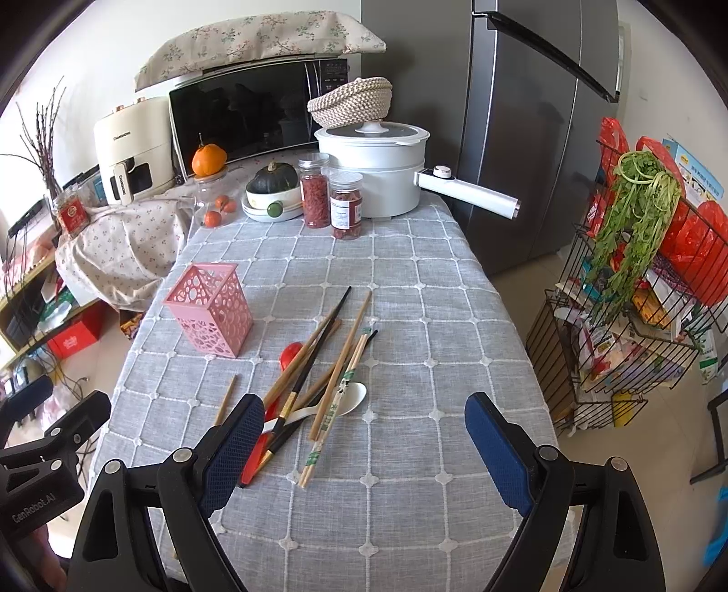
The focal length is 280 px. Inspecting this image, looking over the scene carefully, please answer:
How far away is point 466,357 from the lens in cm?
33.3

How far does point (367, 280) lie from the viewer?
1.415 ft

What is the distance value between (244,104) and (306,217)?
1.157ft

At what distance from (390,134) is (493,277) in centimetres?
62.6

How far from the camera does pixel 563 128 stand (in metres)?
0.529

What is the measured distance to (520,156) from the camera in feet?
1.795

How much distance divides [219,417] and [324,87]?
2.391 ft

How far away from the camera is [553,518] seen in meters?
0.042

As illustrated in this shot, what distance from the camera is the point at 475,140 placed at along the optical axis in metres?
0.498

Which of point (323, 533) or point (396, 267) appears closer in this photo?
point (323, 533)

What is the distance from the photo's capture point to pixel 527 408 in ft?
0.905

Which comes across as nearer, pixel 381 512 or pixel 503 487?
pixel 503 487

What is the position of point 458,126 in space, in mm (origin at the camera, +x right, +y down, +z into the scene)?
(216, -454, 517)

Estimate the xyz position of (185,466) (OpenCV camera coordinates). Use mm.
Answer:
(-52, 42, 60)

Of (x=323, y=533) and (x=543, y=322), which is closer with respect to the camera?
(x=323, y=533)

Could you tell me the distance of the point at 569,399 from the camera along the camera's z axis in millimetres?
409

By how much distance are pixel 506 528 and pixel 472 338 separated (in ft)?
0.784

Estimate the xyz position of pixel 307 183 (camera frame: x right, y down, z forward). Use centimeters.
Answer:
(-10.8, -25.2, 46.6)

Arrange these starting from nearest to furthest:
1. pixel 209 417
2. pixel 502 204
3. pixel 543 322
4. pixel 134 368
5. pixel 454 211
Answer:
pixel 209 417 → pixel 134 368 → pixel 502 204 → pixel 543 322 → pixel 454 211

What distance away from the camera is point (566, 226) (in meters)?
0.927

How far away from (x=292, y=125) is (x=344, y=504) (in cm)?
76.8

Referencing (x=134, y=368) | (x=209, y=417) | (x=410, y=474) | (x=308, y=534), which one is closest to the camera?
(x=308, y=534)

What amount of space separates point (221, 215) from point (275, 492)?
60.9 cm
